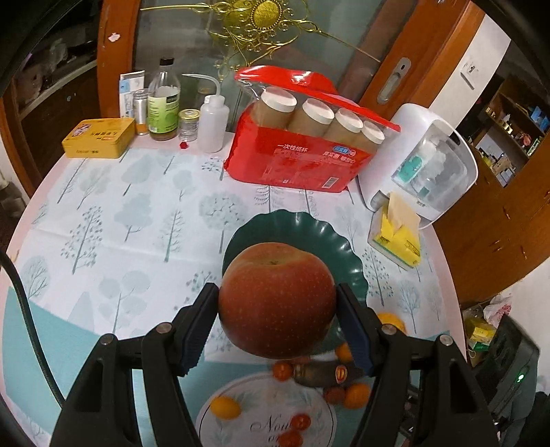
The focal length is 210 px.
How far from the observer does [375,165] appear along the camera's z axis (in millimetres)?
441

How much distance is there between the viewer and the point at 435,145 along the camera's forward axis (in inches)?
15.67

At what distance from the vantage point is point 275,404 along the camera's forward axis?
0.216 meters

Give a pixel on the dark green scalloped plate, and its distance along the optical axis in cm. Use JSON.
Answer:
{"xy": [330, 237], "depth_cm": 37.9}

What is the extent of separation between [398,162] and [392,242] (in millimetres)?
170

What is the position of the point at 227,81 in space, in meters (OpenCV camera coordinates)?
(-0.114, -0.372, 0.411)

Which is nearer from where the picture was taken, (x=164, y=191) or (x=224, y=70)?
(x=164, y=191)

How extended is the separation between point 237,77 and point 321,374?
41.5 cm

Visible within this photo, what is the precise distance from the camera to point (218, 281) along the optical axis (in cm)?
29.1

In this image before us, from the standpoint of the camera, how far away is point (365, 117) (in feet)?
1.030

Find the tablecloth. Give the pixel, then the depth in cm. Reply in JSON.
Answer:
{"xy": [113, 213], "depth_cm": 28.4}

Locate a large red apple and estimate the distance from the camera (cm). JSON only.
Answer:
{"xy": [277, 299], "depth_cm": 9.0}

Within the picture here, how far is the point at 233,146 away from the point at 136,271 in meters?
0.259

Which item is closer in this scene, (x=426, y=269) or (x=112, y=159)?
(x=112, y=159)

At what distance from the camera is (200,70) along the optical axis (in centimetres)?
36.9

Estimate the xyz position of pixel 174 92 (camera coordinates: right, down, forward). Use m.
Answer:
(-0.208, -0.294, 0.333)

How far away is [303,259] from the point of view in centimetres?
11.1

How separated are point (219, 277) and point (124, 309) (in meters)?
0.150

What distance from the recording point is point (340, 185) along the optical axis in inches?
17.95

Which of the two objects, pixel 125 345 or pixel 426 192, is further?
pixel 426 192
